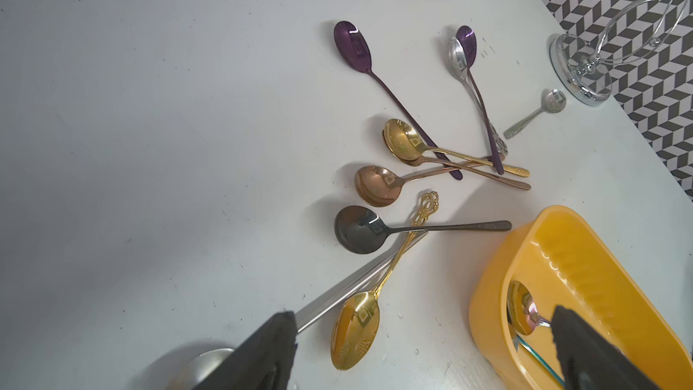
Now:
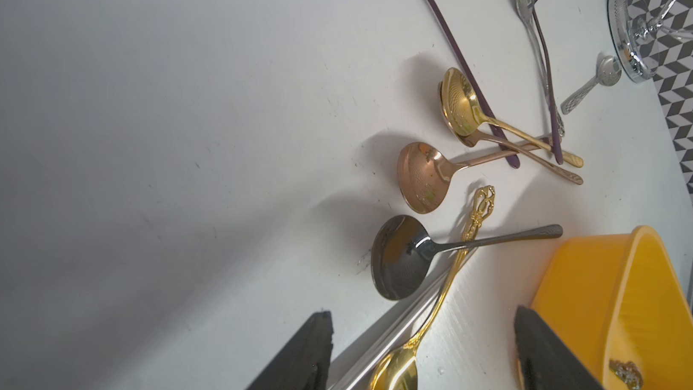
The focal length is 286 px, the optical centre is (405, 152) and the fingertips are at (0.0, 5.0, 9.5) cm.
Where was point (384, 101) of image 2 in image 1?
[352, 145]
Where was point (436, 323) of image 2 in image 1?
[391, 280]
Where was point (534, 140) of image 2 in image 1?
[476, 159]
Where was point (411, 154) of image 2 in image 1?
[366, 172]
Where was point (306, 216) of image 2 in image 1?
[299, 212]
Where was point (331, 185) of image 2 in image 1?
[316, 195]
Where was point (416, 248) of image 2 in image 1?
[368, 224]
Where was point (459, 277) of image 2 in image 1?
[412, 253]
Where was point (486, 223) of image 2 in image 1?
[435, 217]
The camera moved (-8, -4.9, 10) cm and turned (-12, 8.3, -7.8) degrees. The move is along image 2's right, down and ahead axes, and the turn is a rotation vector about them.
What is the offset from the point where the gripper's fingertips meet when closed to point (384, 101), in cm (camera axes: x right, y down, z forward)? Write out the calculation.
Match in image 1: (352, 145)
Lens distortion: small
With the camera's turn undone = (352, 145) rotated by (12, -8.3, 7.8) degrees = (311, 72)
Parallax in x = 311 − 384 = -73 px
Pixels from centre = 311 − 405 = -94 px
Depth = (focal length × move right − pixels from centre × move ahead) ÷ parallax = (286 × (-8) − (-94) × 10) ÷ (-73) = (-2288 − (-940)) ÷ (-73) = -1348 ÷ (-73) = 18.5 cm
Right of the camera ≈ -1.3 cm
Down from the camera ≈ -3.1 cm
Offset = (right, down, depth) − fingertips = (-1.3, -3.1, 18.5) − (0.0, 5.0, 9.5) = (-1.3, -8.1, 9.0) cm
Between the fingers? no
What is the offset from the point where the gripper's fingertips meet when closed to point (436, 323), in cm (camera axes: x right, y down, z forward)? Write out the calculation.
Match in image 1: (391, 280)
Lens distortion: small
With the camera's turn undone = (391, 280) rotated by (12, -8.3, 7.8) degrees = (339, 210)
Parallax in y = 210 − 323 = -113 px
Pixels from centre = 210 − 152 = 58 px
Depth = (focal length × move down − pixels from centre × move ahead) ÷ parallax = (286 × (-4.9) − 58 × 10) ÷ (-113) = (-1401.4 − 580) ÷ (-113) = -1981.4 ÷ (-113) = 17.5 cm
Right of the camera ≈ 1.8 cm
Down from the camera ≈ 9.7 cm
Offset = (right, down, depth) − fingertips = (1.8, 9.7, 17.5) − (0.0, 5.0, 9.5) = (1.8, 4.7, 8.0) cm
Between the fingers? no
